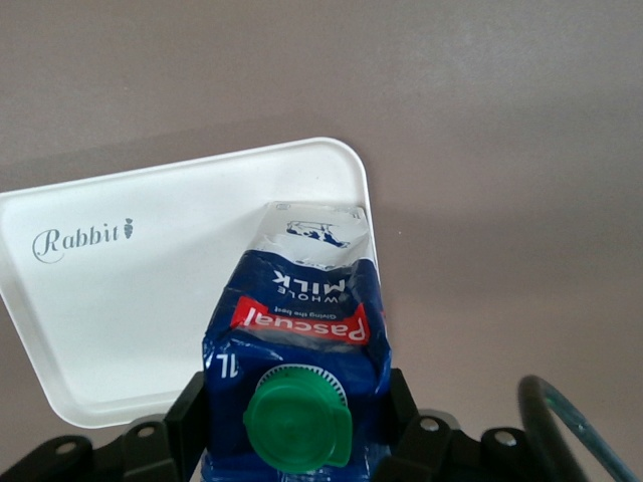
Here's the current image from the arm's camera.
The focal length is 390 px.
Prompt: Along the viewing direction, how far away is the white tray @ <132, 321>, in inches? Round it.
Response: Around 13 inches.

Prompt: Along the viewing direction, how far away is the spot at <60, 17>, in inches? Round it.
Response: Around 11 inches.

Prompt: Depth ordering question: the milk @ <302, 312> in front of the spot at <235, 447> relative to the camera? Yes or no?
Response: No.

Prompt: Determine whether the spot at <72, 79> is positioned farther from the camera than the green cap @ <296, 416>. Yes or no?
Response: Yes.

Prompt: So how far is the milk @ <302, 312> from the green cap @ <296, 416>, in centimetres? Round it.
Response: Around 4 centimetres.

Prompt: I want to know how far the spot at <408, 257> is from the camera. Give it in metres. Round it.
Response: Around 0.33 metres.

